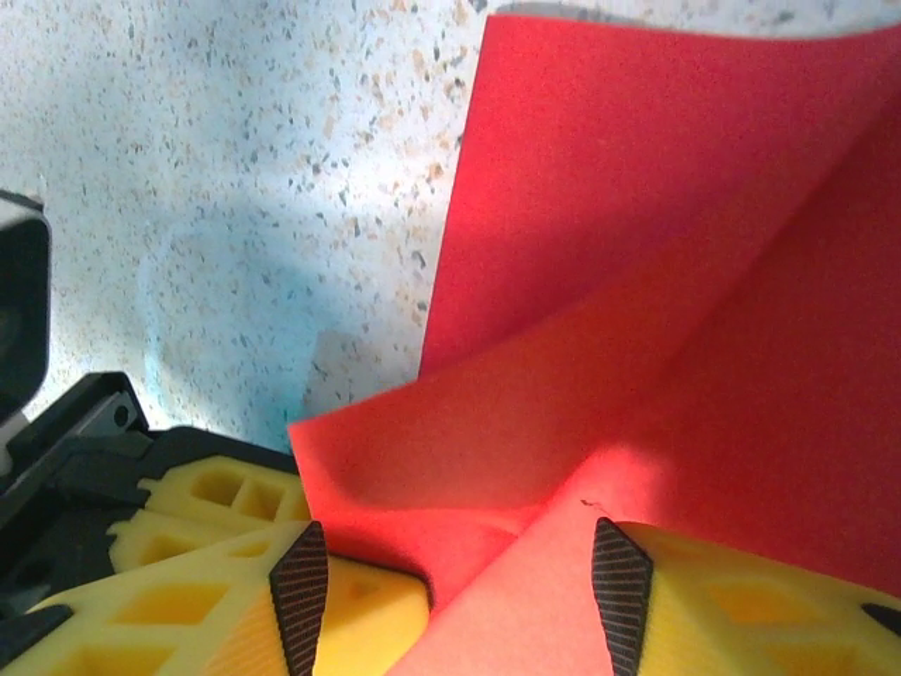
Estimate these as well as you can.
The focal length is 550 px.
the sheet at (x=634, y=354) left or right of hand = right
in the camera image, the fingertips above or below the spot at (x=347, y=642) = above
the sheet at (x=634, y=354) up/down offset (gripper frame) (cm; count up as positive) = +3
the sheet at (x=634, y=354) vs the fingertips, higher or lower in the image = higher
